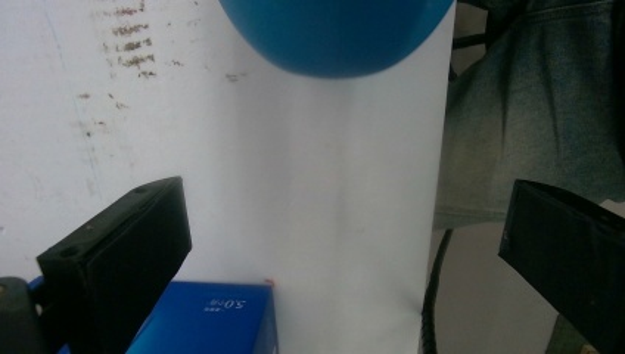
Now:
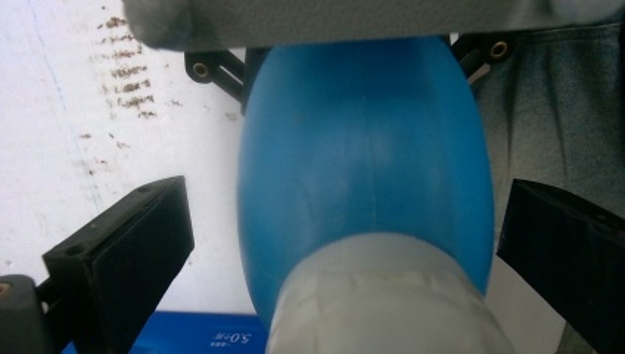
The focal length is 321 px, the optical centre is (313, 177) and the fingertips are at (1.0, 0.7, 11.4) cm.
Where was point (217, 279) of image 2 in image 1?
[212, 247]
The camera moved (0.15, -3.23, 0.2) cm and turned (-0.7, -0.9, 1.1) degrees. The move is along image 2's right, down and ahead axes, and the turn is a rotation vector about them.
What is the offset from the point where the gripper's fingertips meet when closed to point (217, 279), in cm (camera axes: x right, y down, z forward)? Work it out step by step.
Same point in image 1: (212, 247)
Lens distortion: small
Without the rotation = (212, 247) rotated by (0.7, 0.9, -1.1) degrees = (219, 244)
Disparity in y = 244 − 279 = -35 px
Pixels from centre = 244 − 177 = 67 px
Depth = (focal length × move down − pixels from centre × move ahead) / disparity = (321 × (-3.23) − 67 × 0.2) / (-35) = (-1036.83 − 13.4) / (-35) = -1050.23 / (-35) = 30.0 cm
Right of the camera = (x − centre x) × depth / focal length = (217 − 313) × 30.0 / 321 = -9.0 cm
Down from the camera = (y − centre y) × depth / focal length = (279 − 177) × 30.0 / 321 = 9.5 cm
From the fingertips = (right, down, depth) − fingertips = (-9.0, 9.5, 30.0) − (1.0, 0.7, 11.4) = (-10.0, 8.8, 18.6) cm
Between the fingers? no
